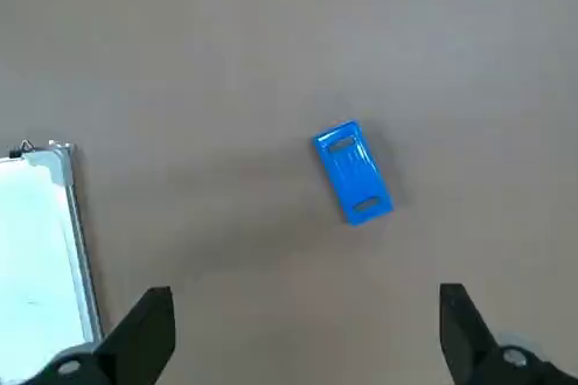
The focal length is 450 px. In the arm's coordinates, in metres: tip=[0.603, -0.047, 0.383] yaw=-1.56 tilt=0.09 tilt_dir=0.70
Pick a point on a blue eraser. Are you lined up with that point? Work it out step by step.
Blue eraser: pixel (355, 179)
Where the gripper would land: (346, 163)
Gap right in the picture ≈ 0.011 m
Gap up in the picture ≈ -0.016 m
Picture right, in the arm's axes = (cos(yaw), sin(yaw)) = (cos(-1.56), sin(-1.56)) = (0.011, -1.000)
Picture up, in the arm's axes = (-sin(yaw), cos(yaw)) = (1.000, 0.011)
Move = gap right × picture right + gap up × picture up = 0.011 × (0.011, -1.000) + (-0.016) × (1.000, 0.011) = (-0.016, -0.011) m
Target = tip + move = (0.603, -0.047) + (-0.016, -0.011) = (0.587, -0.058) m
Distance to move = √((-0.016)² + (-0.011)²) = 0.019 m
Lined up (within 0.02 m)? 0.019 < 0.02, so yes
